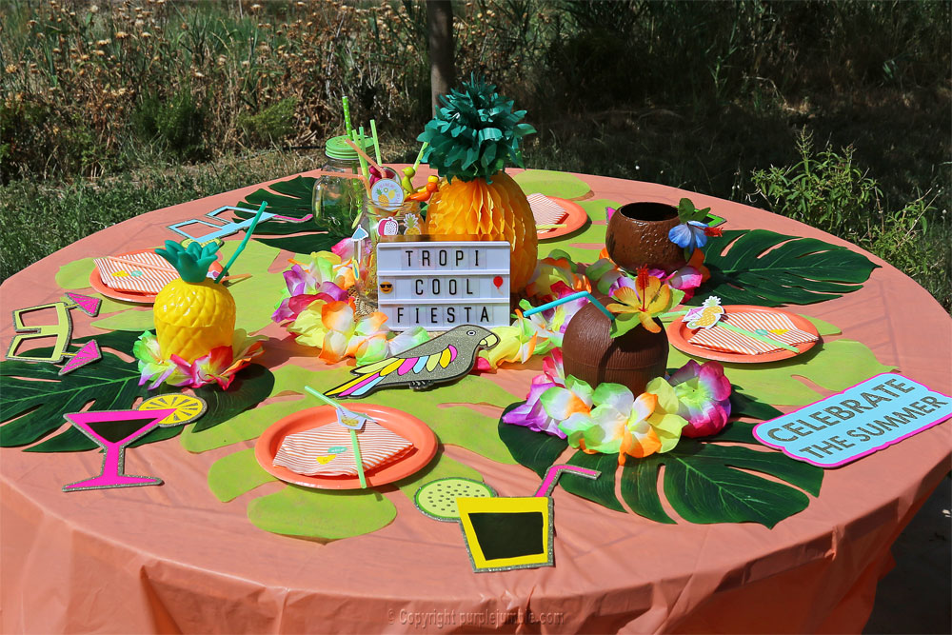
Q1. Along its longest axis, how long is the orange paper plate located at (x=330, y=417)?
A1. 0.23 m.

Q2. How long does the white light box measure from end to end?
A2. 0.20 m.

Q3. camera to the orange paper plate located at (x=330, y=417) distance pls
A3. 1.79 m.

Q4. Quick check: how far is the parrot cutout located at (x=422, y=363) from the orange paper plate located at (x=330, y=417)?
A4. 0.19 m.

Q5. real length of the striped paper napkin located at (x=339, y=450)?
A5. 0.18 m.

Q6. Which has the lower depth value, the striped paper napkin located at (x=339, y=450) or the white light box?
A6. The striped paper napkin.

